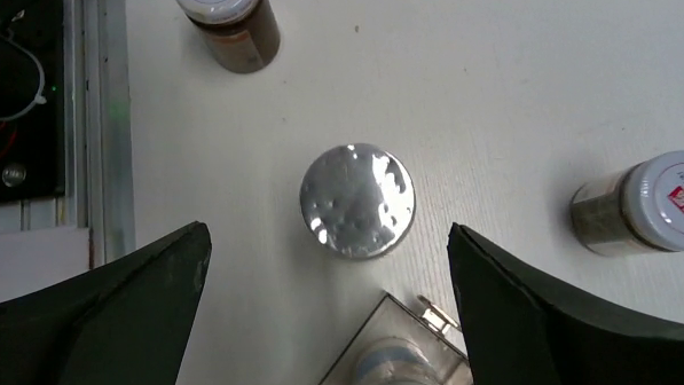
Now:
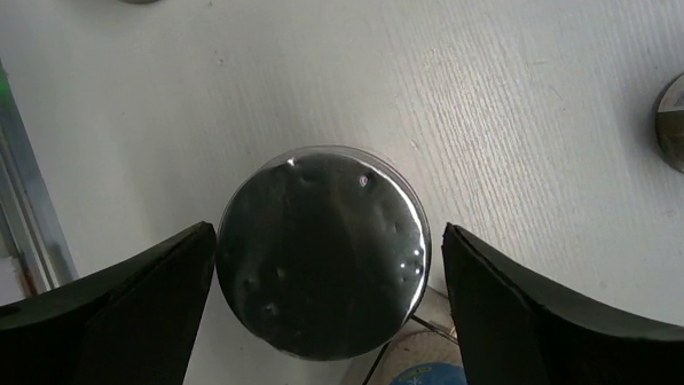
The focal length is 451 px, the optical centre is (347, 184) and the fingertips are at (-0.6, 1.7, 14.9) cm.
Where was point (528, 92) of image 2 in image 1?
[489, 176]
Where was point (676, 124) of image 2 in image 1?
[581, 209]
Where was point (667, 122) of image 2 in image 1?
[576, 209]
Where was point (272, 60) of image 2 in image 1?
[318, 124]
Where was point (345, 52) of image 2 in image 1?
[369, 128]
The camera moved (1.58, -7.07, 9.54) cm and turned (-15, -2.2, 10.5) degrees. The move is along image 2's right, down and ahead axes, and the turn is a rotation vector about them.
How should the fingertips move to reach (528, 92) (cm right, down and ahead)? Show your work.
In image 1: (489, 176)
Lens distortion: small
Corrected for the turn = (489, 176) rotated by (15, 2.2, -10.5) degrees = (500, 25)
Parallax in y = 25 - 92 = -67 px
Pixels from centre = 25 - 184 = -159 px
Depth = (focal length × move down - pixels from centre × move ahead) / parallax = (451 × (-7.07) - (-159) × 9.54) / (-67) = (-3188.57 - (-1516.86)) / (-67) = -1671.71 / (-67) = 25.0 cm
Right of the camera = (x - centre x) × depth / focal length = (528 - 347) × 25.0 / 451 = 10.0 cm
Down from the camera = (y - centre y) × depth / focal length = (92 - 184) × 25.0 / 451 = -5.1 cm
Offset = (right, down, depth) - fingertips = (10.0, -5.1, 25.0) - (-0.6, 1.7, 14.9) = (10.6, -6.8, 10.1) cm
Between the fingers? no
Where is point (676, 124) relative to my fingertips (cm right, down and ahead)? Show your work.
In image 1: (581, 209)
Lens distortion: small
Corrected for the turn = (581, 209) rotated by (15, 2.2, -10.5) degrees = (601, 42)
Parallax in y = 42 - 124 = -82 px
Pixels from centre = 42 - 184 = -142 px
Depth = (focal length × move down - pixels from centre × move ahead) / parallax = (451 × (-7.07) - (-142) × 9.54) / (-82) = (-3188.57 - (-1354.68)) / (-82) = -1833.89 / (-82) = 22.4 cm
Right of the camera ≈ 16.6 cm
Down from the camera ≈ -3.0 cm
Offset = (right, down, depth) - fingertips = (16.6, -3.0, 22.4) - (-0.6, 1.7, 14.9) = (17.2, -4.7, 7.5) cm
Between the fingers? no
